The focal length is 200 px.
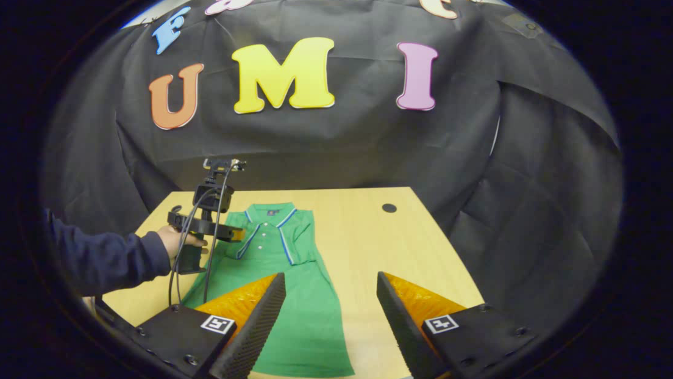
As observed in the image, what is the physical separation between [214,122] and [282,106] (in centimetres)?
27.8

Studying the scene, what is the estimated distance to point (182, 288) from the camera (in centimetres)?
31.0

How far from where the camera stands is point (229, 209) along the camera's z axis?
25.52 inches

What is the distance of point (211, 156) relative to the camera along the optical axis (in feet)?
2.17

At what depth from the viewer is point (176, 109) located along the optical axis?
529mm

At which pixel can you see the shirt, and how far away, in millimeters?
(299,309), 330 millimeters

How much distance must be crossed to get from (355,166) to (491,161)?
650mm

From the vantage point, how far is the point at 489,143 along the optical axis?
0.66 metres

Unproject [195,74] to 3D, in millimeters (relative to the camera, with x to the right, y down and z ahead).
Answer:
(-543, -513, 475)

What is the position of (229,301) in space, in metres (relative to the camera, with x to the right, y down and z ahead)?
(-0.066, 0.079, 0.088)

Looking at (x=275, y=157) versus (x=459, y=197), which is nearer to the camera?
(x=275, y=157)

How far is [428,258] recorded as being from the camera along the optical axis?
0.46 meters

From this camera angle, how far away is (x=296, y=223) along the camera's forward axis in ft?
1.95

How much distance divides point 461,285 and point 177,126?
114.8 centimetres

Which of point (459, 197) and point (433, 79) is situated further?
point (459, 197)

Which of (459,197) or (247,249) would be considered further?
(459,197)

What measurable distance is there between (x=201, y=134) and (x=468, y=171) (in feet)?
3.78

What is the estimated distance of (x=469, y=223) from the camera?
841 mm
